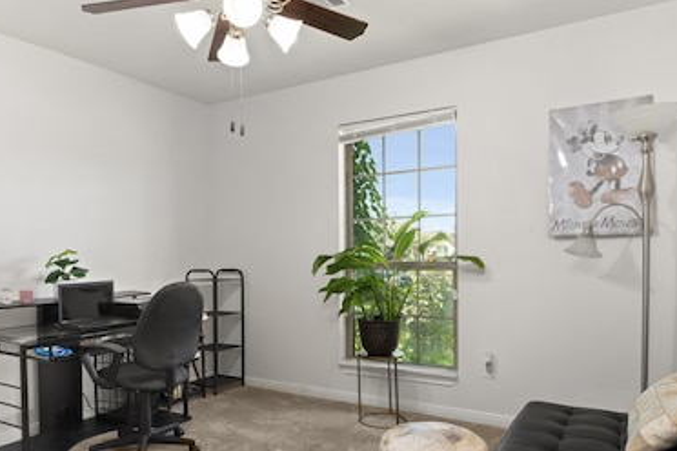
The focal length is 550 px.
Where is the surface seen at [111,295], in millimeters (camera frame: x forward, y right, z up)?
(3691, -1590, -495)

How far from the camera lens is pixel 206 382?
4643mm

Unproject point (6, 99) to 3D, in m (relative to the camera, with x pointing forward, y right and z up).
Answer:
(3.40, -2.11, 0.79)

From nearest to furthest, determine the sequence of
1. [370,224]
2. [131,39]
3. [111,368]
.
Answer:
[111,368], [131,39], [370,224]

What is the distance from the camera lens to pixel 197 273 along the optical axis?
484 cm

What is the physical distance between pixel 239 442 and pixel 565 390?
2100 mm

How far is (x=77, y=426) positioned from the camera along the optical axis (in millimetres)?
3510

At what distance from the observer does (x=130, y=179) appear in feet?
14.0

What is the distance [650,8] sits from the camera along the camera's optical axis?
3.43 meters

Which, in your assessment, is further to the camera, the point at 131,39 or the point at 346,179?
the point at 346,179

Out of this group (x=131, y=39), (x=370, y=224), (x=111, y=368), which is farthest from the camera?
(x=370, y=224)

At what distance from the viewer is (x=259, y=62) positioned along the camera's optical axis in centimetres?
407

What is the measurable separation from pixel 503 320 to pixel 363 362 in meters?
1.14

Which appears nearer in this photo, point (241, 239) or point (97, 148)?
point (97, 148)

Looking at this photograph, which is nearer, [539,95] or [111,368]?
[111,368]

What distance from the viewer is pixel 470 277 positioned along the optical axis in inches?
154

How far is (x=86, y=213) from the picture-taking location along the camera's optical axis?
12.7 ft

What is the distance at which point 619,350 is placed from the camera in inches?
134

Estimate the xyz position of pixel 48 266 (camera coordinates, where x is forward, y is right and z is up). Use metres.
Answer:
(3.47, -1.92, -0.27)

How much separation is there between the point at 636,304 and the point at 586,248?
1.57 ft

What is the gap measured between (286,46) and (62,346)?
1984 millimetres

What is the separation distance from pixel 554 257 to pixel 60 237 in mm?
3295

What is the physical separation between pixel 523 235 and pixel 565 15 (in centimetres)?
134
